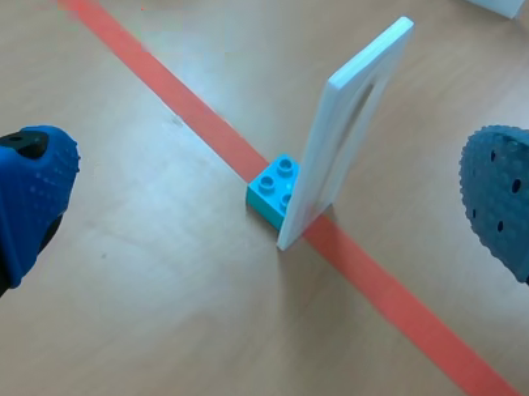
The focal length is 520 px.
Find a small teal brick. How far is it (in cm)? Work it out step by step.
Position in the image: (269, 190)
Edges: (262, 214), (280, 156)
Size in pixels = sqrt((280 - 262)^2 + (214 - 156)^2) = 61 px
Real size ≈ 3.4 cm
Depth = focal length * real size / size in pixels = 520 * 3.4 / 61 = 29.0 cm
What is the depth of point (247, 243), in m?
0.28
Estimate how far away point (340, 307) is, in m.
0.27
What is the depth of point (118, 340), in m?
0.25
